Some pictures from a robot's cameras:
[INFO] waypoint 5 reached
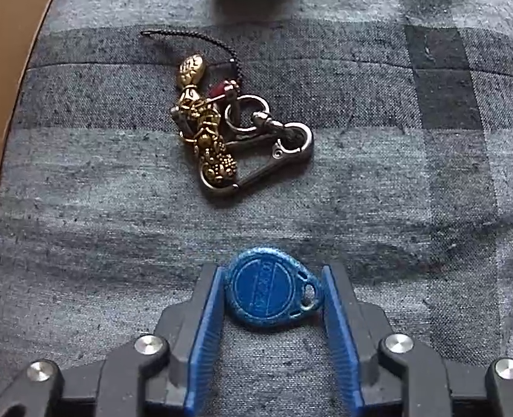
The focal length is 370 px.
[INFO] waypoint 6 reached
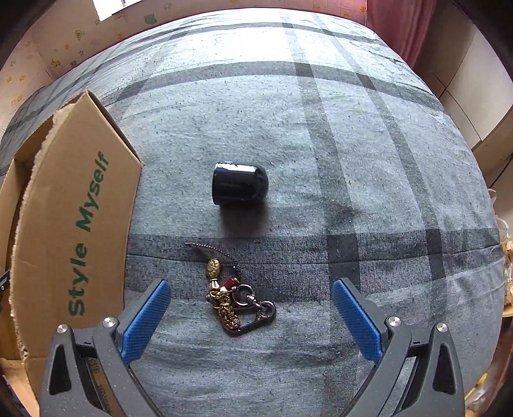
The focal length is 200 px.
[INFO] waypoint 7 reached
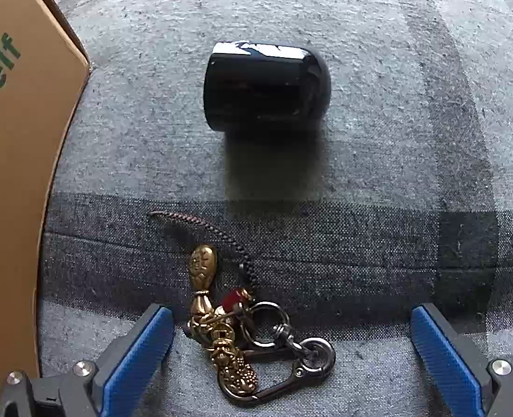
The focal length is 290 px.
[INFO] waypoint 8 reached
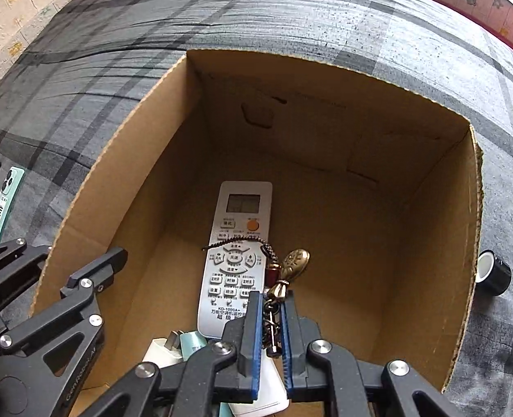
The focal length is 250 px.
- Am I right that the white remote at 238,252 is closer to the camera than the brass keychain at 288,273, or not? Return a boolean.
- false
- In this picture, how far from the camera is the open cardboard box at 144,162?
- 16.2 cm
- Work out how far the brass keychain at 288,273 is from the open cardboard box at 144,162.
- 12.1 cm
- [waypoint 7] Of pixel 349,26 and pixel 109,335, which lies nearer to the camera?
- pixel 109,335
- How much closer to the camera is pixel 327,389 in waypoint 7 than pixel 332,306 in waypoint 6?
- 5.2 cm
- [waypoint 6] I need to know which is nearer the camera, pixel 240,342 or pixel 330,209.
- pixel 240,342
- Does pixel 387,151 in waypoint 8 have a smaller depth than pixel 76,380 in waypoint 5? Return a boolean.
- false
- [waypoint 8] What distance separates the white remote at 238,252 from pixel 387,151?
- 14.0 cm
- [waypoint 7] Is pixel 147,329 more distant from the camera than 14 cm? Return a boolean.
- false
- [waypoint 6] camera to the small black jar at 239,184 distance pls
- 14.5 cm
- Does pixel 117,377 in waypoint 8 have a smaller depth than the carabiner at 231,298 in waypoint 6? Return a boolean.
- false
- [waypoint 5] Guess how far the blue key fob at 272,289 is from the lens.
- 11.7 cm
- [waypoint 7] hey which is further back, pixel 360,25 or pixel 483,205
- pixel 360,25
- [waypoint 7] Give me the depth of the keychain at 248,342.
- 9.1 cm
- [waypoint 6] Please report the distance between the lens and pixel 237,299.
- 14.4 cm
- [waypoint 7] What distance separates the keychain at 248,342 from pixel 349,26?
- 15.3 cm
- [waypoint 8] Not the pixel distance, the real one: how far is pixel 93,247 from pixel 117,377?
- 13.9 cm
